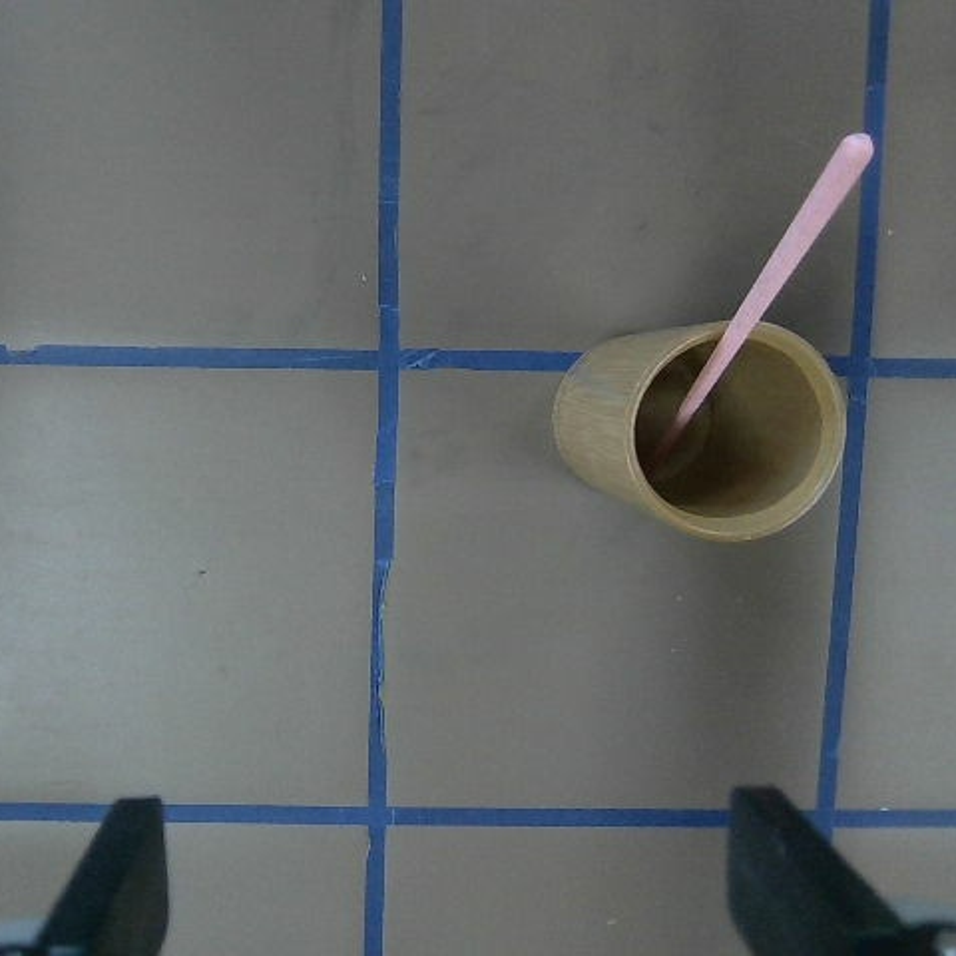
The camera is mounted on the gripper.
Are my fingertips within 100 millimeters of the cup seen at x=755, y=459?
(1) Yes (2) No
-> 2
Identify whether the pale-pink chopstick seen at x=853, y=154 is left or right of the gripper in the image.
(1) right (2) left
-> 1
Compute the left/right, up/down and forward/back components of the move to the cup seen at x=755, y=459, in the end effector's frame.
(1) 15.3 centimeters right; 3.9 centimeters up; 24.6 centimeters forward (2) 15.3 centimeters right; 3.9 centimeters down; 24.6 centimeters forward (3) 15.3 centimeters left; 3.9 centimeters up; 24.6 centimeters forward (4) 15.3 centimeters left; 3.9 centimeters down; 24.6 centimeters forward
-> 1
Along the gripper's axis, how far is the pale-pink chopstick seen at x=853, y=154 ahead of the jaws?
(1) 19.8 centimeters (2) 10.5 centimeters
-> 2
